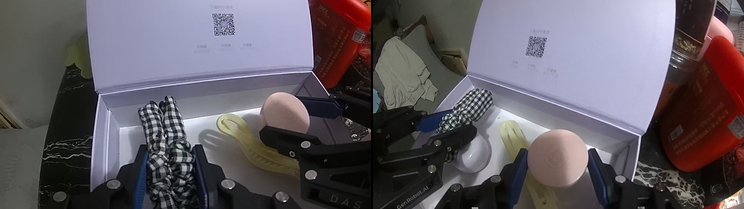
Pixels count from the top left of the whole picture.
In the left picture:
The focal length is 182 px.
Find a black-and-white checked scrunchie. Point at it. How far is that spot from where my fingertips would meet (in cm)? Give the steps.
Where the fingertips would meet: pixel (172, 148), depth ≈ 13.1 cm
Black-and-white checked scrunchie: pixel (169, 148), depth ≈ 10.7 cm
Forward = object depth − fingertip depth = 10.7 − 13.1 = -2.4 cm
Right of the fingertips ≈ -0.1 cm
Down from the fingertips ≈ -0.7 cm
Distance = √(forward² + right² + down²) = √((-2.4)² + (-0.1)² + (-0.7)²) = 2.5 cm
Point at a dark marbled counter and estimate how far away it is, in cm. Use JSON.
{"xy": [66, 148], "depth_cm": 17.4}
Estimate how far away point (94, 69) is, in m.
0.137
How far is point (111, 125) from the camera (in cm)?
15.8
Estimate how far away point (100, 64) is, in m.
0.136
